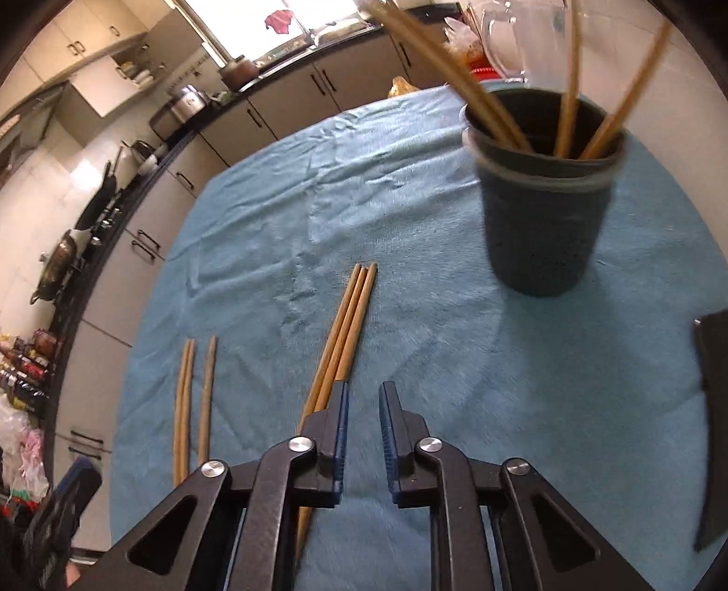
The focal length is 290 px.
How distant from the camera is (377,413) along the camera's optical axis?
155mm

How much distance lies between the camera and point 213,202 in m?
0.42

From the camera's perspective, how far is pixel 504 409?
12.9cm

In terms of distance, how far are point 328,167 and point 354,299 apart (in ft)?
0.67

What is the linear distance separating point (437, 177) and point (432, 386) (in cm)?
18.4

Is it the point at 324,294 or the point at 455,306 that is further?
the point at 324,294

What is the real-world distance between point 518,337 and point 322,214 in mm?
207

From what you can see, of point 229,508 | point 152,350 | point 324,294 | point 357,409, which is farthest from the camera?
point 152,350

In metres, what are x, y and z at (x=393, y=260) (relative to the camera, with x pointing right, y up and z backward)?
(0.022, 0.026, -0.209)

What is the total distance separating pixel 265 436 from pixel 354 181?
0.25m

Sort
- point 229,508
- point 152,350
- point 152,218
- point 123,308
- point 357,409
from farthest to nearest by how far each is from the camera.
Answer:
point 152,218 → point 123,308 → point 152,350 → point 357,409 → point 229,508

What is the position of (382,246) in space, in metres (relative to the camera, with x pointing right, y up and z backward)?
(0.015, 0.038, -0.219)

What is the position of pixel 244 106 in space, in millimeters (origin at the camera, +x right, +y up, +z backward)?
(-591, 965, -1116)

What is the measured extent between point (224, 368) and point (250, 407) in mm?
50

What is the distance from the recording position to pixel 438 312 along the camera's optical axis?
175 mm

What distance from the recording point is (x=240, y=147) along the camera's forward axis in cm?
132.0

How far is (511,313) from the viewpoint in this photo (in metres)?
0.15

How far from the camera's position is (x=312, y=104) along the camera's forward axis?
1.14 m

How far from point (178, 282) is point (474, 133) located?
1.263 feet

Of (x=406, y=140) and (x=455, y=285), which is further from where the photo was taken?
(x=406, y=140)

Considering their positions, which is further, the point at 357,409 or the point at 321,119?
the point at 321,119

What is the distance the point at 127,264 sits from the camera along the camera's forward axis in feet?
2.60

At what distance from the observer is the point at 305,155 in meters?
0.37
